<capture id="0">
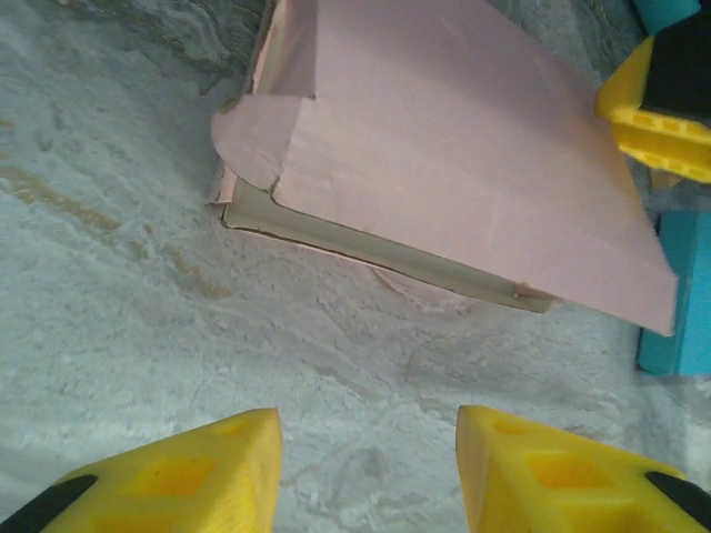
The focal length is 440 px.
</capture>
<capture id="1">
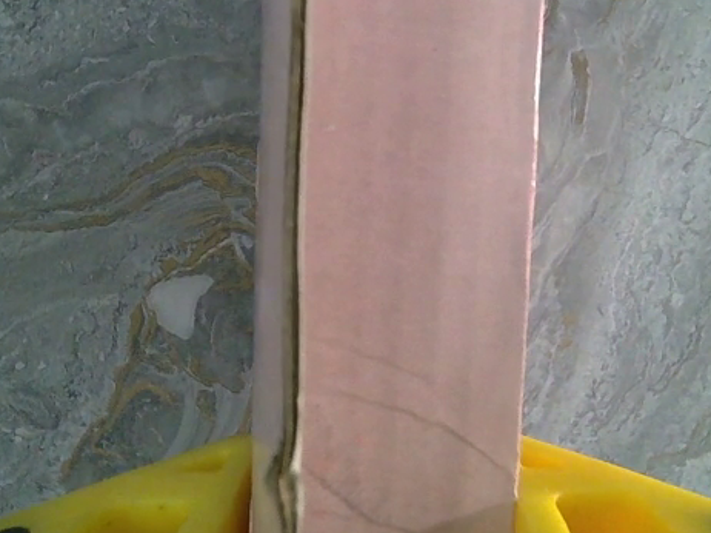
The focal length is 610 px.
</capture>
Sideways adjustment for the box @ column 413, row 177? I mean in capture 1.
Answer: 0.4 cm right.
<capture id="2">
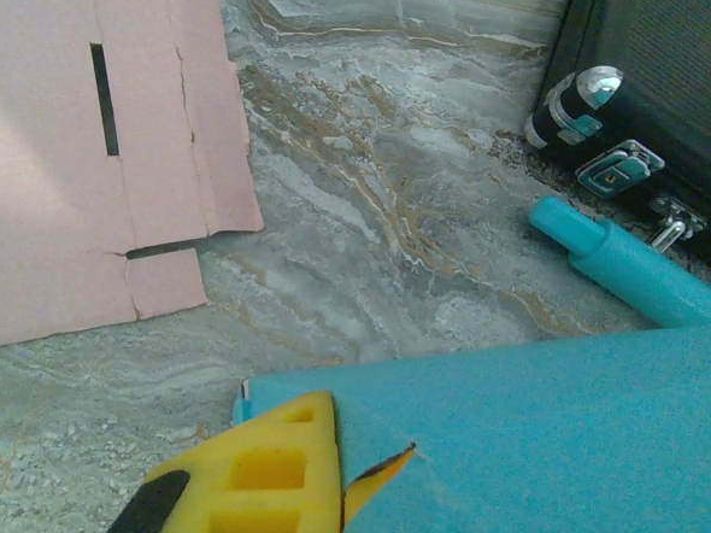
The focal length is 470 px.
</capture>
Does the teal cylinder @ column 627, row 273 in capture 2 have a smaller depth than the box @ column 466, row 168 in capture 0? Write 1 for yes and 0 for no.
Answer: 0
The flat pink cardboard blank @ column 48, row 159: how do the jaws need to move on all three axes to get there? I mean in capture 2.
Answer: 11.4 cm left, then 2.2 cm up, then 11.1 cm forward.
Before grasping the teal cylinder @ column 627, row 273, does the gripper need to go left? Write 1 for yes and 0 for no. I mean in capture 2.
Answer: 0
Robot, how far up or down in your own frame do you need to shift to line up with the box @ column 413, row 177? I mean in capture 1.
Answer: 5.0 cm up.
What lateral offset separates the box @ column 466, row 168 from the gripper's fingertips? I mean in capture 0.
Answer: 3.1 cm right.
